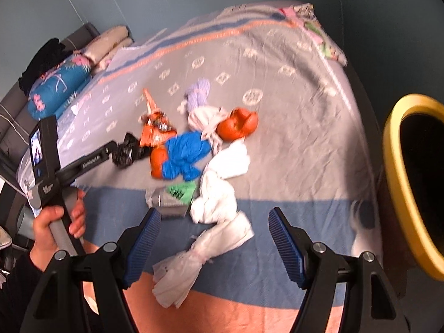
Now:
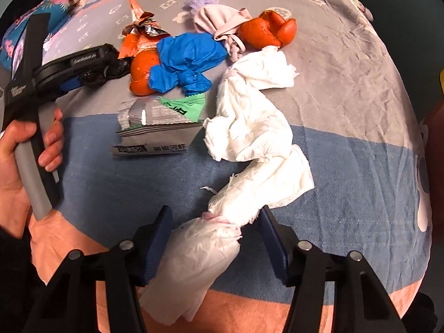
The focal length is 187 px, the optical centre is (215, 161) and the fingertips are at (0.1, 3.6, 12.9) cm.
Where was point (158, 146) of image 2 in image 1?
[167, 215]
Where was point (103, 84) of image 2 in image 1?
[131, 164]
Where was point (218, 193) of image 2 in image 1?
[196, 239]
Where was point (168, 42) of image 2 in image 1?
[172, 142]
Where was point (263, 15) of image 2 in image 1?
[233, 114]
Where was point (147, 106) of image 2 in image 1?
[161, 193]
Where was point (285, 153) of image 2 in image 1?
[230, 218]
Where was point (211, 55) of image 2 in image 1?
[199, 152]
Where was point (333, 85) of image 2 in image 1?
[282, 161]
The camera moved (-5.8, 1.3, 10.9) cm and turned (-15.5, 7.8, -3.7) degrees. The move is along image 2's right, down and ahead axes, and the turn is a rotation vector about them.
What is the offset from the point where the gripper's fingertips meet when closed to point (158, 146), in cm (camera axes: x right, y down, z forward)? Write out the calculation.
Same point in image 1: (167, 215)
Lens distortion: too large to triangulate
Estimated depth ≈ 12.9 cm
Right of the camera ≈ -4.1 cm
Down from the camera ≈ -1.1 cm
Offset = (right, down, depth) − fingertips = (-4.1, -1.1, 12.9) − (0.1, 3.6, 12.9) = (-4.2, -4.7, 0.0) cm
Would the fingertips close on that exact spot? no
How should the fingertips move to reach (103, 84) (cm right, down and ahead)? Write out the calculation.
Same point in image 1: (131, 164)
Lens distortion: too large to triangulate
Estimated depth ≈ 22.1 cm
Right of the camera ≈ -16.5 cm
Down from the camera ≈ -11.4 cm
Offset = (right, down, depth) − fingertips = (-16.5, -11.4, 22.1) − (0.1, 3.6, 12.9) = (-16.6, -15.0, 9.2) cm
Would the fingertips close on that exact spot? no
